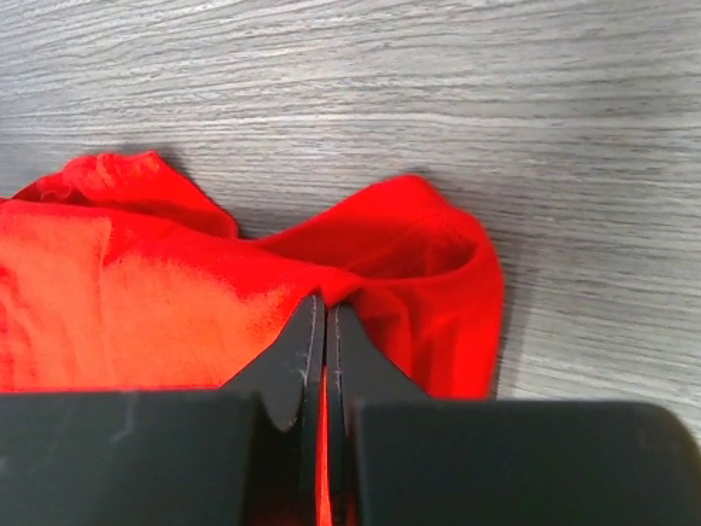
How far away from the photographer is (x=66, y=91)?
0.26m

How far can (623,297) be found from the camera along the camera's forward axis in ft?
0.48

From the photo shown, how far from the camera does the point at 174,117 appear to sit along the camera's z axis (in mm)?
223

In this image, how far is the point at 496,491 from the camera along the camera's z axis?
32mm

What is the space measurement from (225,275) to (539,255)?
0.312 ft

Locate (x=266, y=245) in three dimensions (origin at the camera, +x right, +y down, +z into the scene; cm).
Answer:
(-2.9, -0.6, 19.3)

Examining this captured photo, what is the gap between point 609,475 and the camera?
0.107ft

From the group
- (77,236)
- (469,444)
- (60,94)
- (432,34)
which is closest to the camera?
(469,444)

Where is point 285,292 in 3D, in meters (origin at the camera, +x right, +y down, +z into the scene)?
(-0.019, 0.008, 0.159)

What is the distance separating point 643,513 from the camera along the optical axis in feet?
0.10

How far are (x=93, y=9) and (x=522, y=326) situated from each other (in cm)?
22.0

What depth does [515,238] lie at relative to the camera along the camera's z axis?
160 millimetres

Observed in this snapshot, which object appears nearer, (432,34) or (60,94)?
(432,34)

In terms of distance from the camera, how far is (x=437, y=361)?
15.4 centimetres

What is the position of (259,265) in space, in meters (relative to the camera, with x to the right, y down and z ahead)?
(-0.028, 0.001, 0.173)

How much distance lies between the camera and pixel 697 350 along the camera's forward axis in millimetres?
142

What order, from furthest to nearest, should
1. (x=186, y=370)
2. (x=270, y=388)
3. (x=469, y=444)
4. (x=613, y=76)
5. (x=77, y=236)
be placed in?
(x=77, y=236)
(x=186, y=370)
(x=613, y=76)
(x=270, y=388)
(x=469, y=444)

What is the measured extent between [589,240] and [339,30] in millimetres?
99

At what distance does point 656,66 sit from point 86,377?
0.25m

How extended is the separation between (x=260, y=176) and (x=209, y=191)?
29 mm

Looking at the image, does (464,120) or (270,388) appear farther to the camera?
(464,120)

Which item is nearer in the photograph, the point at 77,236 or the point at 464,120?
the point at 464,120
